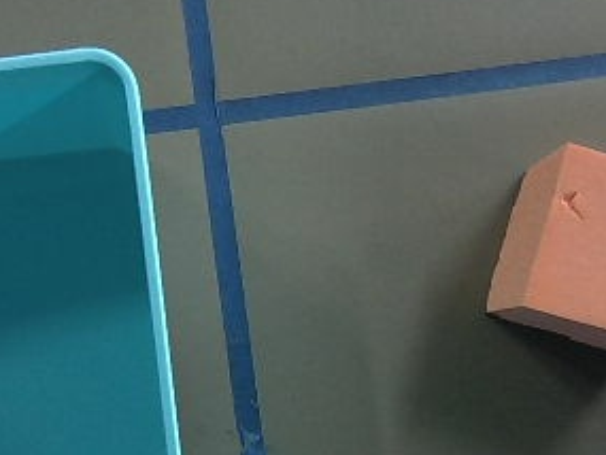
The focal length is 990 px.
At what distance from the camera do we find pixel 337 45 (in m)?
0.414

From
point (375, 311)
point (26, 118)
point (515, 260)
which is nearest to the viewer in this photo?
point (26, 118)

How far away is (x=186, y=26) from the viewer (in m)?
0.411

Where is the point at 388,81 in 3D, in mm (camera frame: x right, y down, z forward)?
(35, -60, 414)

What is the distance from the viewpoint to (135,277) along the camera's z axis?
397mm

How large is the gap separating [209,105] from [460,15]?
0.362ft

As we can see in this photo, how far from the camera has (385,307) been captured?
1.324 ft

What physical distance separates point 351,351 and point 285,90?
0.110m

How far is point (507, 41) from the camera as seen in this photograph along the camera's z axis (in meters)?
0.419

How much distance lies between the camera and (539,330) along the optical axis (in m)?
0.406

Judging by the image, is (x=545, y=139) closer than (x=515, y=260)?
No

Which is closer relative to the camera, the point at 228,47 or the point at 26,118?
the point at 26,118

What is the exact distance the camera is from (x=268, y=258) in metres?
0.403

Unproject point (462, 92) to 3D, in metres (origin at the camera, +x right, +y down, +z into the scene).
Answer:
(0.066, -0.055, 0.415)

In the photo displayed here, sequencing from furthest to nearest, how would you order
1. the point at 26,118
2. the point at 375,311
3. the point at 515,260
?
the point at 375,311, the point at 515,260, the point at 26,118

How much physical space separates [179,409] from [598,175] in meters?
0.183

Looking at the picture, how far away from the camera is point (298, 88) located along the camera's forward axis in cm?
41.1

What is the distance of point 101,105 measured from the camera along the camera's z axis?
0.349 m

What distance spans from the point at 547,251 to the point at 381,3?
0.132 m

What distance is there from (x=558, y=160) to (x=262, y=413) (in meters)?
0.150

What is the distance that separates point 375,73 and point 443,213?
6.4 centimetres

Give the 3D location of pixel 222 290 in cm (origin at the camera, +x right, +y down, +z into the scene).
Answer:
(-3.3, 2.6, 40.0)
